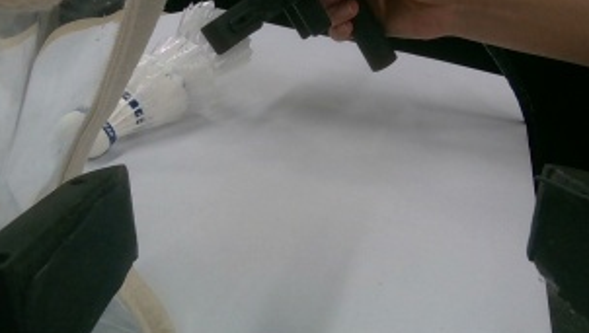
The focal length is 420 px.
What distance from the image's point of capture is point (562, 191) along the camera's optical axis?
0.08 m

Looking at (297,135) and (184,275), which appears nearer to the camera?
(184,275)

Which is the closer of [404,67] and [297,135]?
[297,135]

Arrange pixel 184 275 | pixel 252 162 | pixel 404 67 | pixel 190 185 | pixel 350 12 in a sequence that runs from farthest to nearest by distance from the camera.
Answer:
pixel 404 67 → pixel 350 12 → pixel 252 162 → pixel 190 185 → pixel 184 275

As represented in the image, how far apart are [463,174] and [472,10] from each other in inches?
4.94

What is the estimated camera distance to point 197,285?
0.623 feet

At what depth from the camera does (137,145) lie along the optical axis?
0.28 m

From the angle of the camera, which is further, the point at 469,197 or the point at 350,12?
the point at 350,12

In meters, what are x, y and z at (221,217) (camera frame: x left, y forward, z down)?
(0.040, 0.233, 0.028)

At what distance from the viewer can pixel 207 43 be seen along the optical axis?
1.015ft

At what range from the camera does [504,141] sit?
379 mm

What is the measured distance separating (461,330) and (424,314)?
0.02 meters

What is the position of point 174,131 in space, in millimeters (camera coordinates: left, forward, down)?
(88, 308, -26)

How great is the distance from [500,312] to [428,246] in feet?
0.16

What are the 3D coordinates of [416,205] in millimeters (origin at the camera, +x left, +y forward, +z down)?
(-77, 271, 25)

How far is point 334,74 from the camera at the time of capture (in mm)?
471

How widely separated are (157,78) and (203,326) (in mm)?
177

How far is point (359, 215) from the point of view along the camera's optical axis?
0.833 feet

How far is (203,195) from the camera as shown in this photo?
0.813ft

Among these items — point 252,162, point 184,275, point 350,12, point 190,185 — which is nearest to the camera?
point 184,275

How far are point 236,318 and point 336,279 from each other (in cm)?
5.3

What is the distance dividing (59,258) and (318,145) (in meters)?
0.27

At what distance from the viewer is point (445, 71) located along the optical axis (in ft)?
1.79
